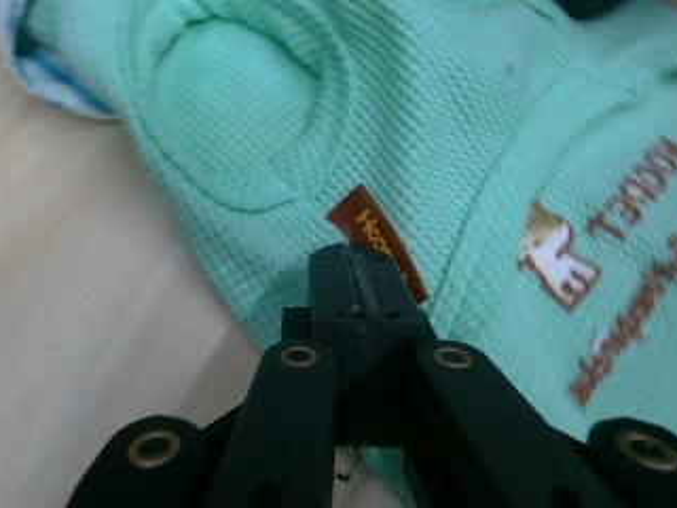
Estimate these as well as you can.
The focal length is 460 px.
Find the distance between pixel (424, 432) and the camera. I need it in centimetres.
7.2
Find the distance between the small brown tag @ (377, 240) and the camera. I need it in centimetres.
9.7
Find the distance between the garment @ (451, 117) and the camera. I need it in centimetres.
10.3
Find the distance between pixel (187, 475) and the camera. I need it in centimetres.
5.2
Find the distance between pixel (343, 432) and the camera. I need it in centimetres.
7.8
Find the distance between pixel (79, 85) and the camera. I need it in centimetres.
12.1
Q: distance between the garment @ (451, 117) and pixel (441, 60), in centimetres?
1.3
